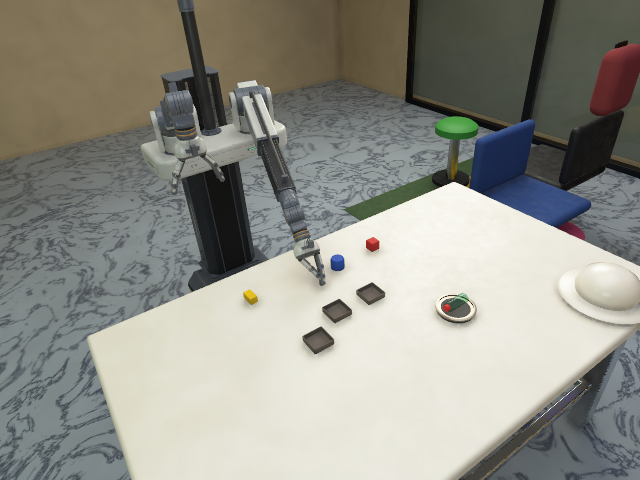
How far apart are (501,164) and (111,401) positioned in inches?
90.49

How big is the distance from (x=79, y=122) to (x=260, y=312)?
453.6 centimetres

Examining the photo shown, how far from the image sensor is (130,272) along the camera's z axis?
299.6 cm

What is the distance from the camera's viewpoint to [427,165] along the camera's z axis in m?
4.065

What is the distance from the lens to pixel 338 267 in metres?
1.655

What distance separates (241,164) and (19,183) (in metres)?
2.084

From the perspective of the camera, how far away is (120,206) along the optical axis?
12.354 ft

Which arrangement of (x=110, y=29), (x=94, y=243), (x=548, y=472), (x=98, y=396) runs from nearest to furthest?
(x=548, y=472), (x=98, y=396), (x=94, y=243), (x=110, y=29)

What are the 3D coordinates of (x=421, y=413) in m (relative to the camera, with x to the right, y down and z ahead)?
(0.259, 0.443, 1.159)

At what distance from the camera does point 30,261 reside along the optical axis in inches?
124.87

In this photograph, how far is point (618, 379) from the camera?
6.852 ft

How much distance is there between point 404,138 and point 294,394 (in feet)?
12.461

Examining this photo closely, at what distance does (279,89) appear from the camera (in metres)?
6.177

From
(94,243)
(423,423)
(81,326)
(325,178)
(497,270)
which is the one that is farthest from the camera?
(325,178)

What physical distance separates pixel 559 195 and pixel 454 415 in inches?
74.90

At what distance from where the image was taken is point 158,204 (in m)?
3.755

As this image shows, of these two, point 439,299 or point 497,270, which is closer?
point 439,299

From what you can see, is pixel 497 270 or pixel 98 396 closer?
pixel 497 270

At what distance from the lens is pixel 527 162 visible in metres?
2.964

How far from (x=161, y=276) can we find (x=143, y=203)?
1098mm

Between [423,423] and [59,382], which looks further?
[59,382]

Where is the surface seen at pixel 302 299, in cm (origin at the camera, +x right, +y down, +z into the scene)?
(-6.0, 20.3, 154.8)

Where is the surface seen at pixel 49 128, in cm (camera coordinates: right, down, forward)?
(-290.0, -119.5, 486.5)
